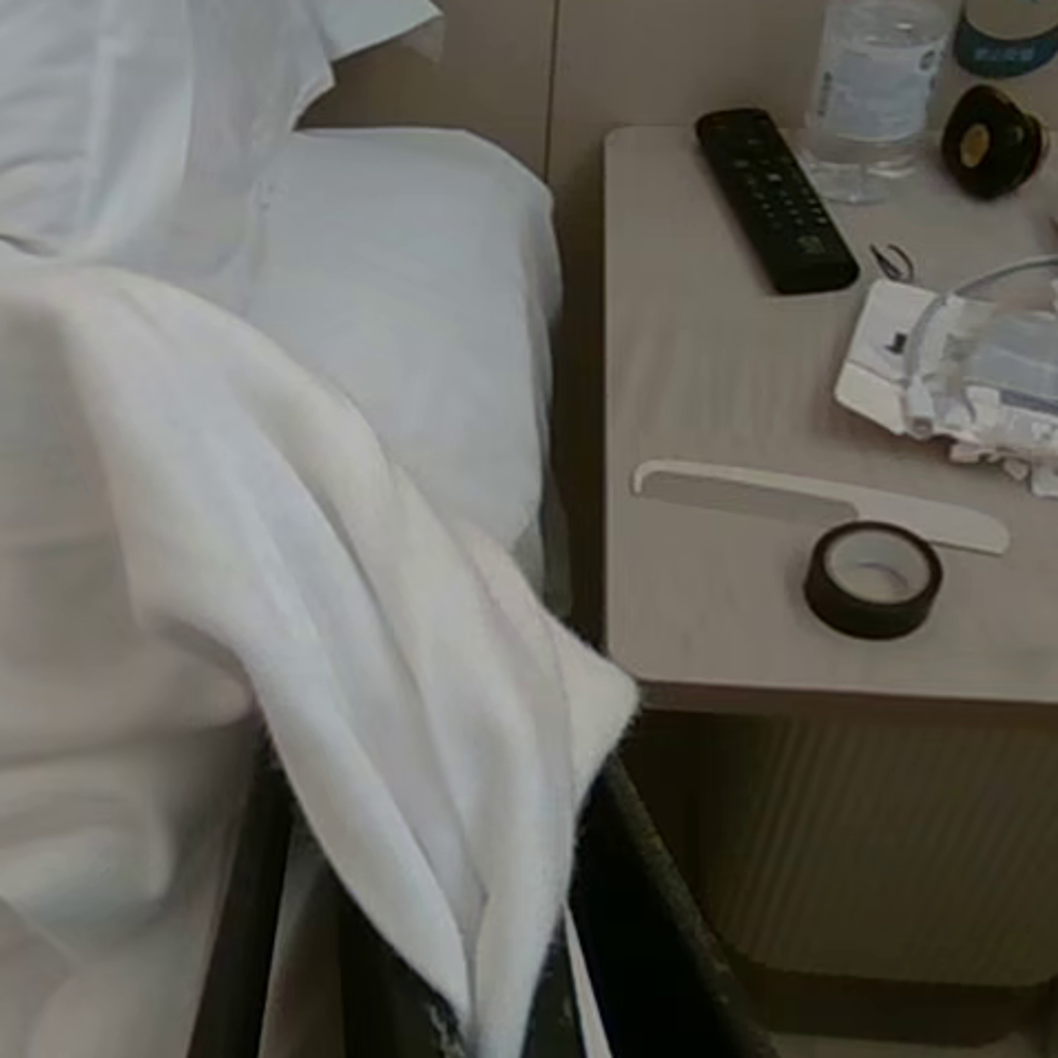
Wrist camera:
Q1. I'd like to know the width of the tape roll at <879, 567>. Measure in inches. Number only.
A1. 2.2

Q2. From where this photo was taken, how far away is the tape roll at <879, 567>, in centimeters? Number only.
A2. 64.1

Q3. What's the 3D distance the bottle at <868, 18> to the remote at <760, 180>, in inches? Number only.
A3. 3.9

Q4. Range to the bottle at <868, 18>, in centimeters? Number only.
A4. 78.1

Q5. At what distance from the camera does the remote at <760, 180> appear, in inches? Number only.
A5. 32.9

